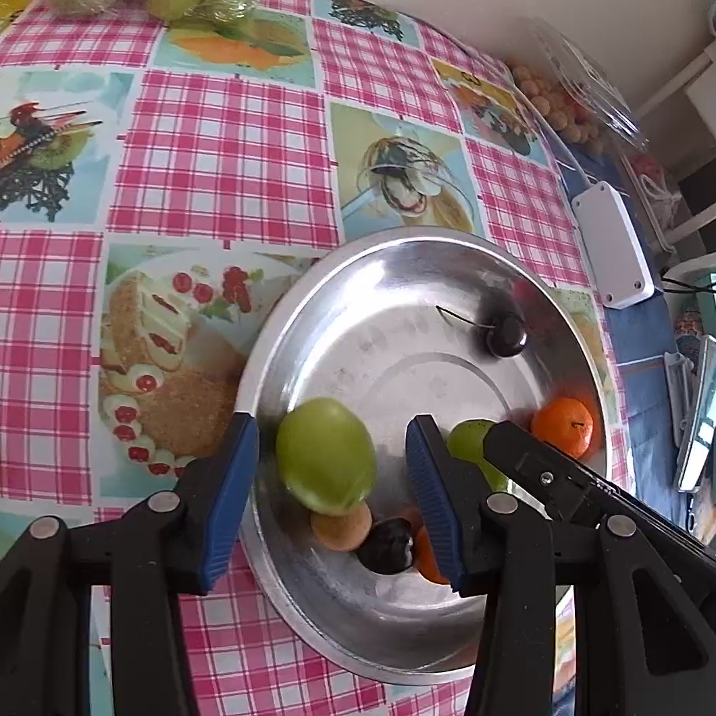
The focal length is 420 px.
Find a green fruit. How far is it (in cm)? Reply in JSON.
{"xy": [326, 456], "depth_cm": 13.9}
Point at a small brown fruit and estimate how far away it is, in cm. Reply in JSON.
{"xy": [340, 526], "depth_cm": 15.4}
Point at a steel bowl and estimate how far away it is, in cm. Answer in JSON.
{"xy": [387, 313], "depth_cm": 22.0}
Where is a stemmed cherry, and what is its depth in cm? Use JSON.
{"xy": [506, 334], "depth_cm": 23.0}
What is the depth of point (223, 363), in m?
0.181
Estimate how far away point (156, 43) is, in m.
0.224
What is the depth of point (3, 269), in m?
0.150
